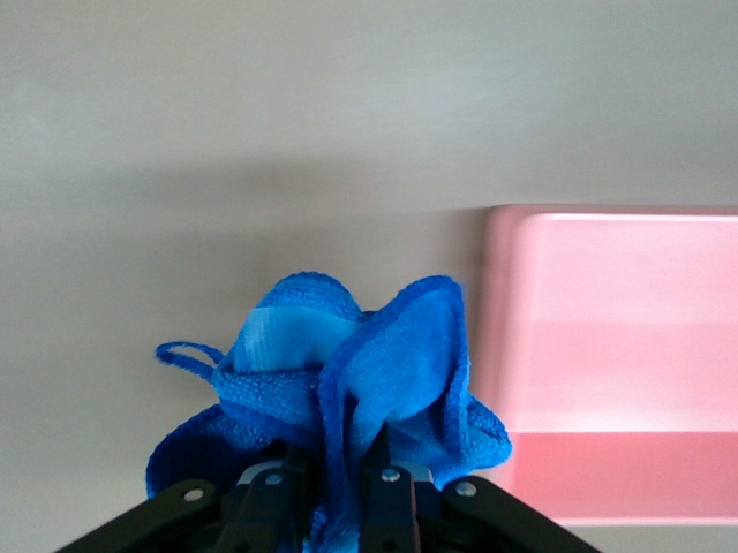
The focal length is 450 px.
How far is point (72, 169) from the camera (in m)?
0.337
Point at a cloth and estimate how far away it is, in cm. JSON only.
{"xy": [298, 386], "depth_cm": 13.1}
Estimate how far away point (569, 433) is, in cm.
42.1
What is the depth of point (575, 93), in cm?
32.8
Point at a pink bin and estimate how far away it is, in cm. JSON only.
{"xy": [605, 368], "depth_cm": 39.8}
